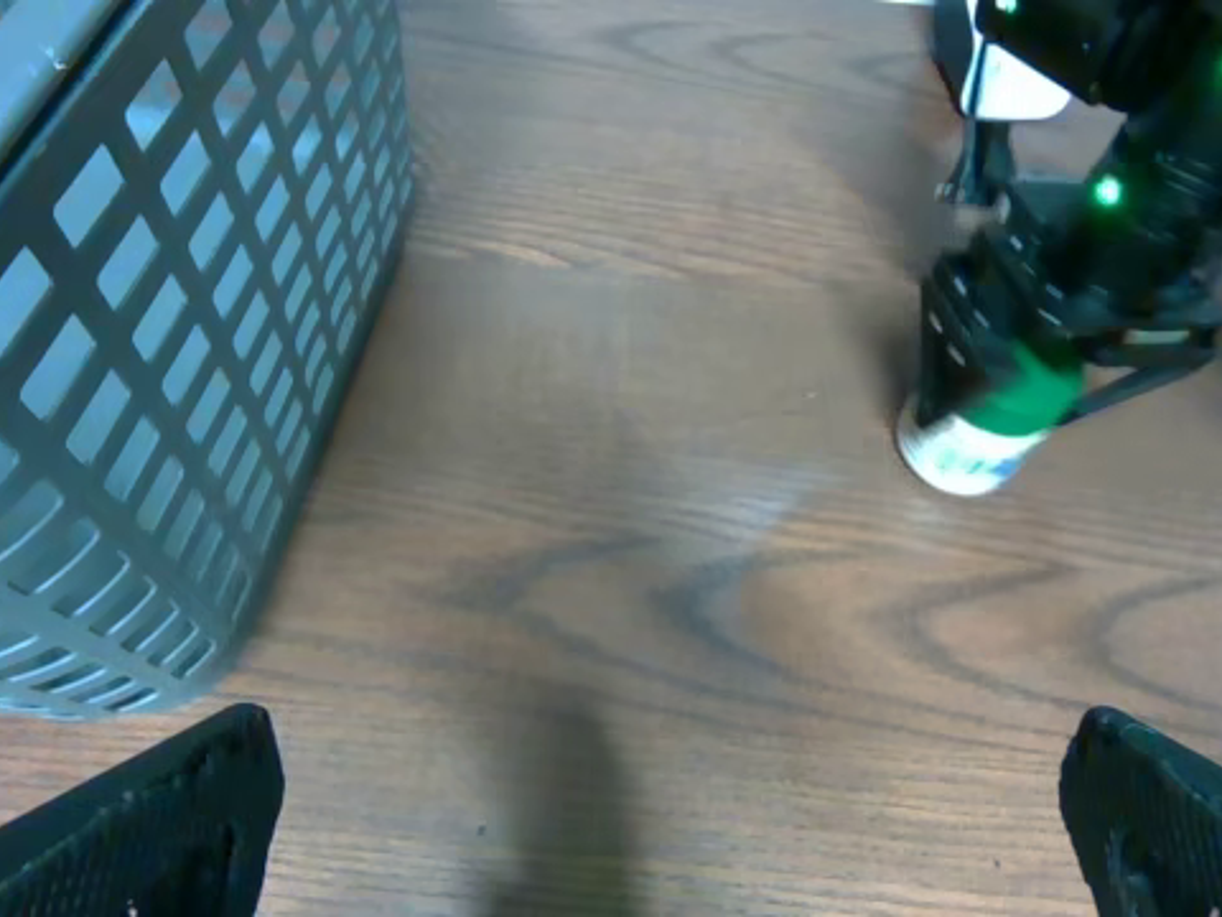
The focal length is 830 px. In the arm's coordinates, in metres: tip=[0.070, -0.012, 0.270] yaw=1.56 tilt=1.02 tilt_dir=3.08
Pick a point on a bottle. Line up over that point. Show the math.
Bottle: at (968, 449)
Going straight down, the gripper lands at: (601, 914)
Offset right in the image ≈ 0.169 m
Offset up in the image ≈ 0.200 m
Image right, in the arm's axes = (cos(yaw), sin(yaw)) = (cos(1.56), sin(1.56)) = (0.011, 1.000)
Image up, in the arm's axes = (-sin(yaw), cos(yaw)) = (-1.000, 0.011)
Move = offset right * image right + offset up * image up = 0.169 * (0.011, 1.000) + 0.200 * (-1.000, 0.011) = (-0.198, 0.171) m
Goal = tip + move = (0.070, -0.012) + (-0.198, 0.171) = (-0.128, 0.159) m
Length of the move = sqrt((-0.198)^2 + 0.171^2) = 0.262 m
Already lined up (within 0.02 m)? 0.262 >= 0.02, so no
